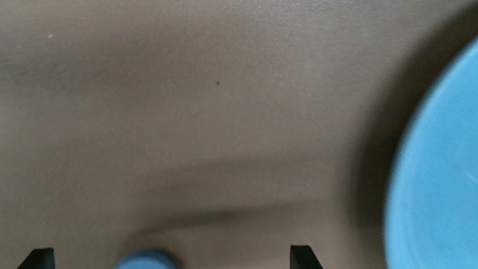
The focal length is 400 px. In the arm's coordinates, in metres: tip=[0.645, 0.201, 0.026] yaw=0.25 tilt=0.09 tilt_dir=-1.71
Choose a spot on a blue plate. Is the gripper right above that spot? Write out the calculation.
Blue plate: at (455, 210)
Spot straight below the gripper: (176, 226)
Gap right in the picture ~ 0.127 m
Gap up in the picture ~ 0.010 m
Picture right, in the arm's axes = (cos(yaw), sin(yaw)) = (cos(0.25), sin(0.25)) = (0.969, 0.247)
Picture up, in the arm's axes = (-sin(yaw), cos(yaw)) = (-0.247, 0.969)
Move = gap right * picture right + gap up * picture up = 0.127 * (0.969, 0.247) + 0.010 * (-0.247, 0.969) = (0.121, 0.041) m
New position = tip + move = (0.645, 0.201) + (0.121, 0.041) = (0.766, 0.242) m
Distance to move = sqrt(0.121**2 + 0.041**2) = 0.128 m
Lined up (within 0.02 m)? 0.128 >= 0.02, so no
